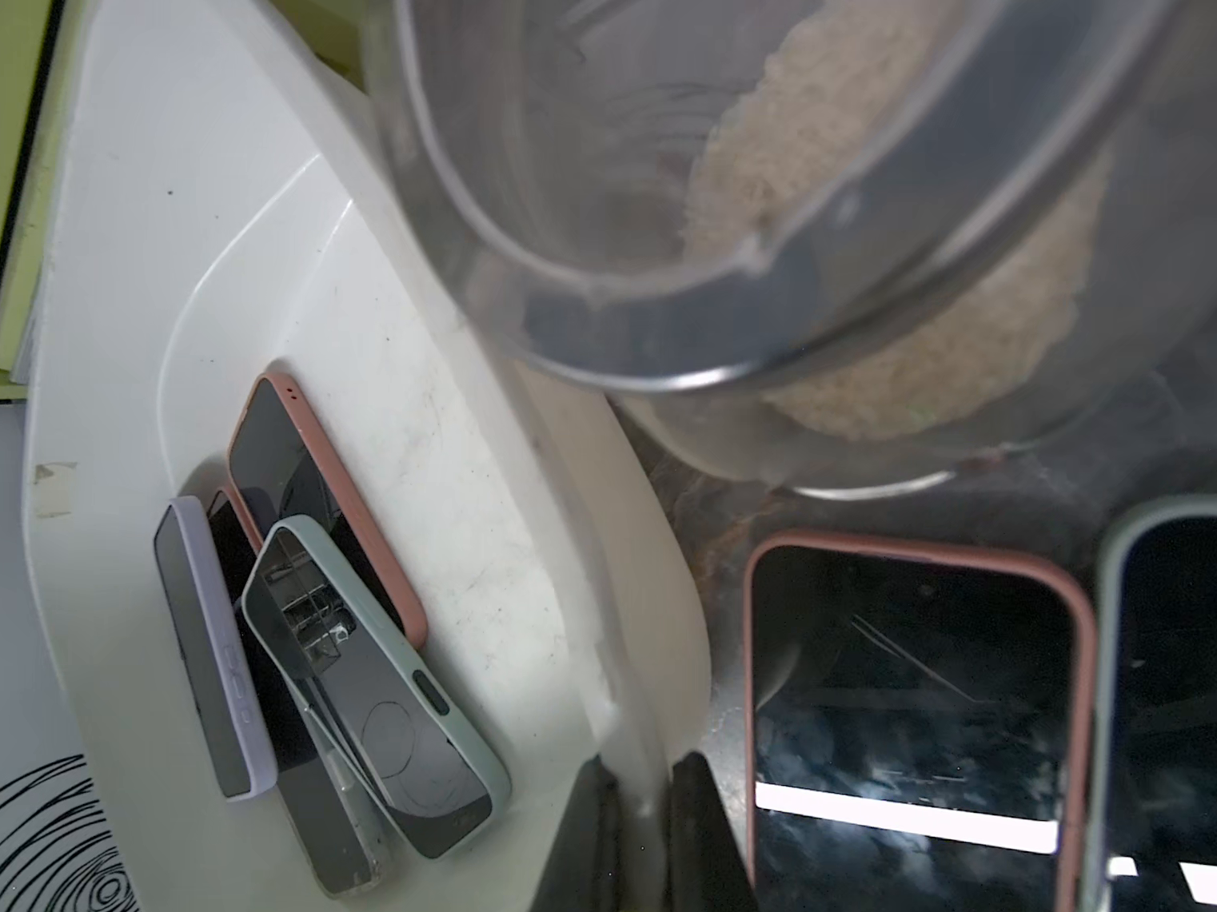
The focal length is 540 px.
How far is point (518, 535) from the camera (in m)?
0.199
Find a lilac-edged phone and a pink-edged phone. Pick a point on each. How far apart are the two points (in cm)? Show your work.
Lilac-edged phone: at (211, 651), depth ~ 29.0 cm
Pink-edged phone: at (291, 477), depth ~ 25.6 cm
Gap across the image ~ 10.9 cm
Depth gap = 29.0 - 25.6 = 3.4 cm
Distance = sqrt(gap across the image**2 + depth gap**2) = sqrt(10.9**2 + 3.4**2) = 11.4 cm
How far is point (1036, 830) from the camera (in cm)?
12.1
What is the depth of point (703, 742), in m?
0.170
